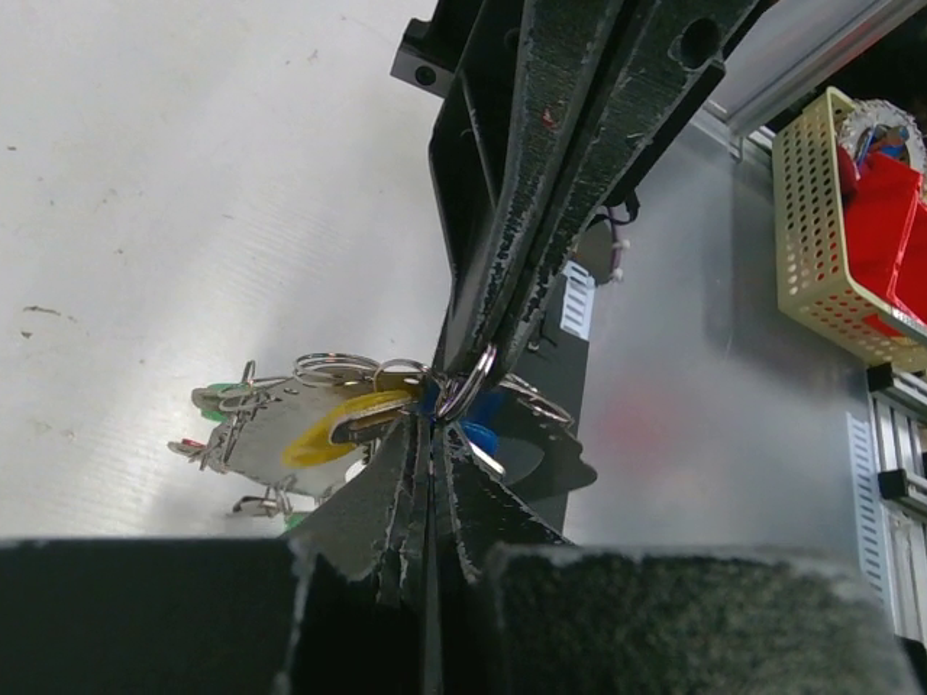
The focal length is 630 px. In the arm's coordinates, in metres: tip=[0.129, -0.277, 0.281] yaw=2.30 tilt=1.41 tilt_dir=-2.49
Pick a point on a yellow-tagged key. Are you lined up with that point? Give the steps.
Yellow-tagged key: pixel (368, 411)
Going straight down, the gripper lands at: (236, 586)
Gap right in the picture ≈ -0.011 m (measured parallel to the ground, though from here the point appears right of the landing spot)
Gap up in the picture ≈ 0.007 m
Picture right, in the arm's axes = (cos(yaw), sin(yaw)) = (cos(2.30), sin(2.30)) = (-0.666, 0.746)
Picture up, in the arm's axes = (-sin(yaw), cos(yaw)) = (-0.746, -0.666)
Move = gap right × picture right + gap up × picture up = -0.011 × (-0.666, 0.746) + 0.007 × (-0.746, -0.666) = (0.002, -0.013) m
Target = tip + move = (0.129, -0.277) + (0.002, -0.013) = (0.131, -0.290) m
Distance to move = √(0.002² + (-0.013)²) = 0.013 m
Lined up (within 0.02 m)? 0.013 < 0.02, so yes
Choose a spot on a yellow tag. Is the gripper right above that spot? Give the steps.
Yellow tag: pixel (313, 449)
Going straight down, the gripper lands at: (236, 586)
Gap right in the picture ≈ -0.020 m (measured parallel to the ground, though from here the point appears right of the landing spot)
Gap up in the picture ≈ 0.002 m
Picture right, in the arm's axes = (cos(yaw), sin(yaw)) = (cos(2.30), sin(2.30)) = (-0.666, 0.746)
Picture up, in the arm's axes = (-sin(yaw), cos(yaw)) = (-0.746, -0.666)
Move = gap right × picture right + gap up × picture up = -0.020 × (-0.666, 0.746) + 0.002 × (-0.746, -0.666) = (0.012, -0.016) m
Target = tip + move = (0.129, -0.277) + (0.012, -0.016) = (0.141, -0.293) m
Distance to move = √(0.012² + (-0.016)²) = 0.02000 m
Lined up (within 0.02 m)? 0.02000 ≥ 0.02, so no
